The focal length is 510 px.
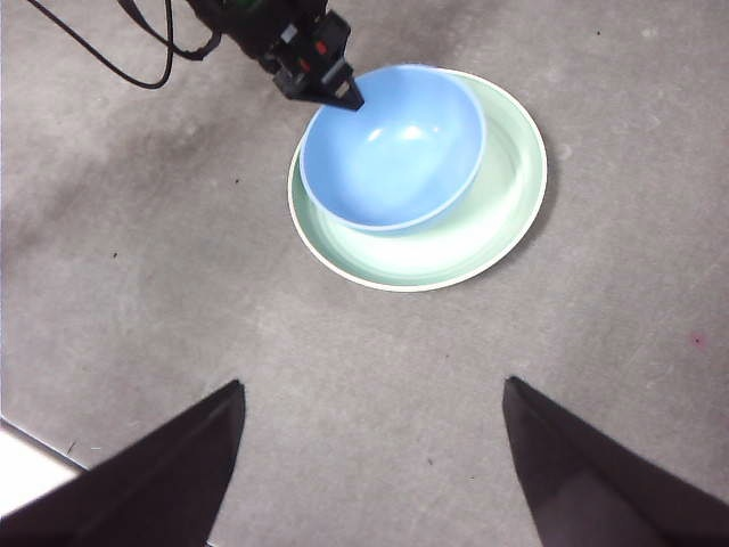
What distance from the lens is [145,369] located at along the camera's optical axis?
0.400m

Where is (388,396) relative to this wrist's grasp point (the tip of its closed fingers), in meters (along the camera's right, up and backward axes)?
(0.010, -0.058, -0.237)

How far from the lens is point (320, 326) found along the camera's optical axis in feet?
1.276

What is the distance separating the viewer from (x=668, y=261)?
36.3cm

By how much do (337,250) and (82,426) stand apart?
23.4 centimetres

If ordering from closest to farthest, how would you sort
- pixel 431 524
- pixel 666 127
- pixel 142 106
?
pixel 431 524
pixel 666 127
pixel 142 106

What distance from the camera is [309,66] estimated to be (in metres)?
0.355

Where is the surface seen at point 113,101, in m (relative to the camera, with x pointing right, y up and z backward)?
(-0.261, 0.171, -0.518)

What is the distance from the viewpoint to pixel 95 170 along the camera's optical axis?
487mm

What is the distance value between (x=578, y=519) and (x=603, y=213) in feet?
1.112

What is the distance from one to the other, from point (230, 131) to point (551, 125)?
0.931 ft

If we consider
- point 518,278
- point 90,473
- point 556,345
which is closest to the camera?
point 90,473

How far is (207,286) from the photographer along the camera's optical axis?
0.418m

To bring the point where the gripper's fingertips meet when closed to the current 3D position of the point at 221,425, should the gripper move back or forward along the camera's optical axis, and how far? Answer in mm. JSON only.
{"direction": "back", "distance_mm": 18}

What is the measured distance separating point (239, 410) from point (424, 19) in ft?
1.533

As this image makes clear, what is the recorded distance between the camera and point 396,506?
0.332m

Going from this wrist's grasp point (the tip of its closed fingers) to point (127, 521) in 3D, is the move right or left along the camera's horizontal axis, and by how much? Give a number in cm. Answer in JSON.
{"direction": "left", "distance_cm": 3.7}

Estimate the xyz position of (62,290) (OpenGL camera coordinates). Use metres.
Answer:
(-0.266, -0.016, -0.442)

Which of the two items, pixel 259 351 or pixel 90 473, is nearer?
pixel 90 473

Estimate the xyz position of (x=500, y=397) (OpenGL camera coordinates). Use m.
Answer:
(0.086, -0.085, -0.347)

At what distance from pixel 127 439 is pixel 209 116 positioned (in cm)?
29.2

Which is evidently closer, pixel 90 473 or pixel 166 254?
pixel 90 473

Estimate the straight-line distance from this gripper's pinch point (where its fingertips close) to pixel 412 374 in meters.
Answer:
0.245

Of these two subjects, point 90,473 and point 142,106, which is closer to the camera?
point 90,473

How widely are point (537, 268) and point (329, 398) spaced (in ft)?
0.584

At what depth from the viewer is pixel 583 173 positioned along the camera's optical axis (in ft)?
1.314

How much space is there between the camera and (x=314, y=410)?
0.365 meters
